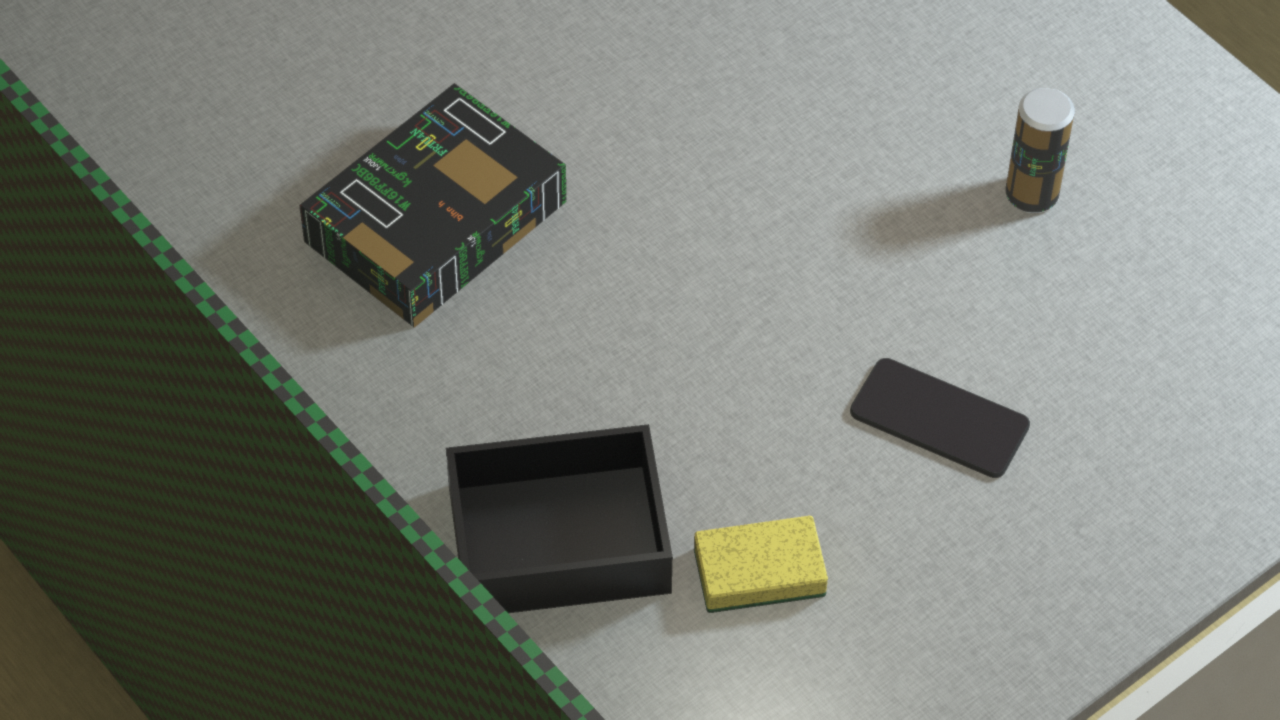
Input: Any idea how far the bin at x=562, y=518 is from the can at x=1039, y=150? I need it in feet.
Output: 1.9 feet
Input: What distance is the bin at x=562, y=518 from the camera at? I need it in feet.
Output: 9.4 feet
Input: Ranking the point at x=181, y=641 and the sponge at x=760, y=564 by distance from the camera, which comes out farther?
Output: the point at x=181, y=641
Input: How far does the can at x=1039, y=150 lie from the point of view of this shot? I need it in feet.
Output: 9.8 feet
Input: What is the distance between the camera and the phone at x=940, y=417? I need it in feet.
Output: 9.6 feet
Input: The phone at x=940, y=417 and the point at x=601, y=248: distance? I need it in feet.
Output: 1.2 feet
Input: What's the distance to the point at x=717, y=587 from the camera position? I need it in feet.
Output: 9.2 feet
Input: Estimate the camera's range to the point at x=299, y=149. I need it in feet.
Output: 10.2 feet
